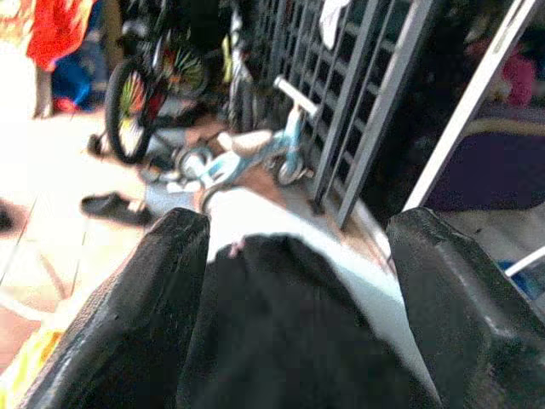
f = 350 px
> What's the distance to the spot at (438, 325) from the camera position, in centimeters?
About 7.2 cm
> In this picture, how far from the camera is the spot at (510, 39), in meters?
About 0.803 m
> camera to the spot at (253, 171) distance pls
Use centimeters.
About 136.5 cm
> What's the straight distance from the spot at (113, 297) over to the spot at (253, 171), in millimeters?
About 1311 mm
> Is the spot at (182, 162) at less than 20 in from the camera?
No
